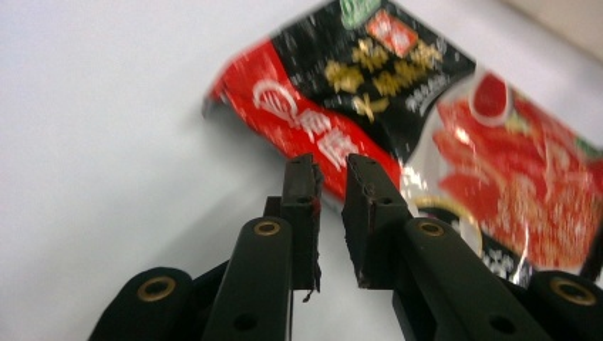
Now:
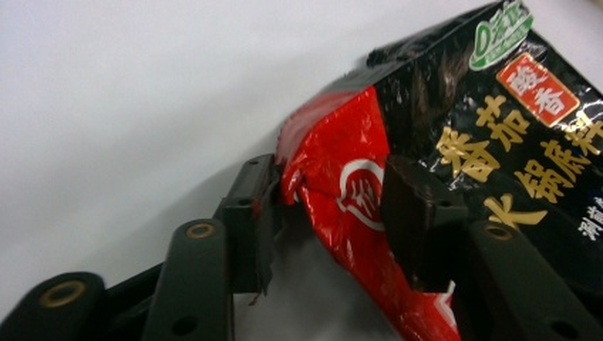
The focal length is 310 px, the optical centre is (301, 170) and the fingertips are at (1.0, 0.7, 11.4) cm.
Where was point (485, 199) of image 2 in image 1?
[354, 100]
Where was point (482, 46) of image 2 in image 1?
[349, 10]
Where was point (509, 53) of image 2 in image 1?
[372, 12]
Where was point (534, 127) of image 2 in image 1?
[391, 57]
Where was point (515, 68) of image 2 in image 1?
[376, 21]
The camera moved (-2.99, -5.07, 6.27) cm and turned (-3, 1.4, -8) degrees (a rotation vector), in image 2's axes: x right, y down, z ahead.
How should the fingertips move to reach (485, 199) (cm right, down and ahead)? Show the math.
In image 1: (354, 100)
Lens distortion: small
Without the rotation = (354, 100) rotated by (3, -1.4, 8) degrees = (357, 91)
Parallax in x = 357 - 485 = -128 px
Pixels from centre = 357 - 301 = 56 px
Depth = (focal length · move right - pixels from centre · move ahead) / parallax = (310 · (-2.99) - 56 · 6.27) / (-128) = (-926.9 - 351.12) / (-128) = -1278.02 / (-128) = 10.0 cm
Right of the camera = (x - centre x) · depth / focal length = (485 - 301) · 10.0 / 310 = 5.9 cm
Down from the camera = (y - centre y) · depth / focal length = (199 - 170) · 10.0 / 310 = 0.9 cm
Offset = (right, down, depth) - fingertips = (5.9, 0.9, 10.0) - (1.0, 0.7, 11.4) = (4.9, 0.2, -1.4) cm
Is that point where the fingertips would close? no
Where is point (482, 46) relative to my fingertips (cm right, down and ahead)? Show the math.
In image 1: (349, 10)
Lens distortion: small
Without the rotation = (349, 10) rotated by (3, -1.4, 8) degrees = (366, -2)
Parallax in x = 366 - 482 = -116 px
Pixels from centre = 366 - 301 = 65 px
Depth = (focal length · move right - pixels from centre · move ahead) / parallax = (310 · (-2.99) - 65 · 6.27) / (-116) = (-926.9 - 407.55) / (-116) = -1334.45 / (-116) = 11.5 cm
Right of the camera = (x - centre x) · depth / focal length = (482 - 301) · 11.5 / 310 = 6.7 cm
Down from the camera = (y - centre y) · depth / focal length = (46 - 170) · 11.5 / 310 = -4.6 cm
Offset = (right, down, depth) - fingertips = (6.7, -4.6, 11.5) - (1.0, 0.7, 11.4) = (5.7, -5.3, 0.1) cm
Is that point where the fingertips would close? no
